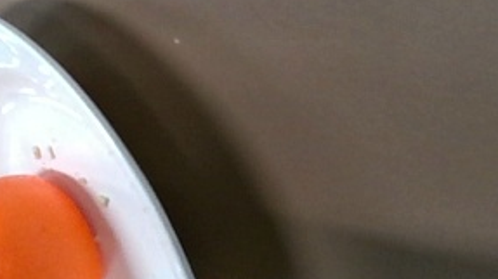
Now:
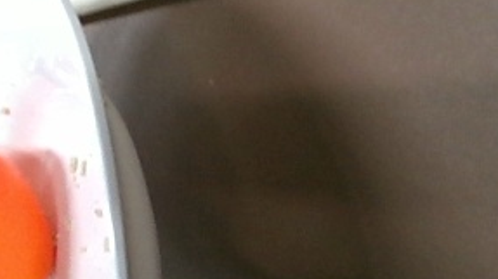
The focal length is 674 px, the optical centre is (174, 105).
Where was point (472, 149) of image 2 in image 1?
out of view
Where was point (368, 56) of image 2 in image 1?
out of view
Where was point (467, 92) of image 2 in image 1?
out of view
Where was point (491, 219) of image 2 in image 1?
out of view
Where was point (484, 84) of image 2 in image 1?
out of view
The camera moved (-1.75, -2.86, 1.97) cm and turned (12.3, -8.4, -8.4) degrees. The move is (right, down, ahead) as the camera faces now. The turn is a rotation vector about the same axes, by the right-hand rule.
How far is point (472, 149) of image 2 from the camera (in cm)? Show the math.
In image 1: out of view, so can't triangulate
Estimated depth ~ 15.2 cm
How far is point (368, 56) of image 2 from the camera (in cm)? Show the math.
In image 1: out of view, so can't triangulate
Estimated depth ~ 17.4 cm
